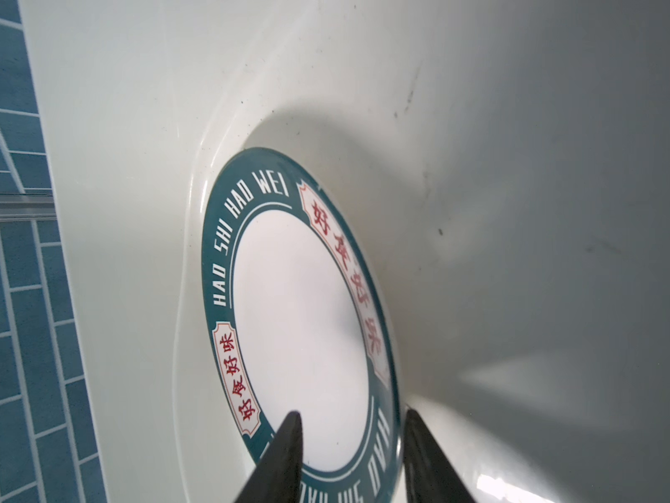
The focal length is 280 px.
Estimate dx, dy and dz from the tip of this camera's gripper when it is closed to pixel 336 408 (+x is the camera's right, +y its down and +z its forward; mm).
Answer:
(-2, 11, 30)

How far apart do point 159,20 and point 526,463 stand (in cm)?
19.6

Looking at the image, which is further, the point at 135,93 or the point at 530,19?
the point at 135,93

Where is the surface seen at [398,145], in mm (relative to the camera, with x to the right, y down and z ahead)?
(21, -32, 92)

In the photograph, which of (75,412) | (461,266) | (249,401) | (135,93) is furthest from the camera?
(75,412)

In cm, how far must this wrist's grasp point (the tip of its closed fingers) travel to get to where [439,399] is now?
3.4

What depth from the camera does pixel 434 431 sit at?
97mm

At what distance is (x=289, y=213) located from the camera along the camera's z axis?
0.413ft

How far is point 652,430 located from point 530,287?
0.04 metres

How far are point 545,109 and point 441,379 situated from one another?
78mm

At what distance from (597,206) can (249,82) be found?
140 mm

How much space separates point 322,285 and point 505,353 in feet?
0.23

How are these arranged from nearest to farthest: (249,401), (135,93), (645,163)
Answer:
(645,163) → (135,93) → (249,401)

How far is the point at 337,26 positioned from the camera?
0.323 ft

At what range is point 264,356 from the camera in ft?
0.54

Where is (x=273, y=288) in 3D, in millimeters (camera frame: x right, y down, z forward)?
(-32, 19, 149)

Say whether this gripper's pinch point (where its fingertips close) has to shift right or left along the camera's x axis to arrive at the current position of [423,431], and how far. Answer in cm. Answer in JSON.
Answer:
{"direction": "right", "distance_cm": 2.2}

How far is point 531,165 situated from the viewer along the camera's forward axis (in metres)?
0.07

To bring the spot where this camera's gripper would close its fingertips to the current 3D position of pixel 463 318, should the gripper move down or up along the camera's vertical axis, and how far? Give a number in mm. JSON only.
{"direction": "up", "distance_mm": 34}

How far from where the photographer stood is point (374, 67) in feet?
0.30

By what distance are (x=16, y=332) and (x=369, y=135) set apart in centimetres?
65.4

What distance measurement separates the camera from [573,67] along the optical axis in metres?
0.06

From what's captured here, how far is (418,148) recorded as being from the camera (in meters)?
0.09

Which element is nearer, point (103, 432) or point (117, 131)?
point (117, 131)

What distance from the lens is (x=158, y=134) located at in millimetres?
177

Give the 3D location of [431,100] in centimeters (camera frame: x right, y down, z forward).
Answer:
(2.9, -4.1, 8.3)
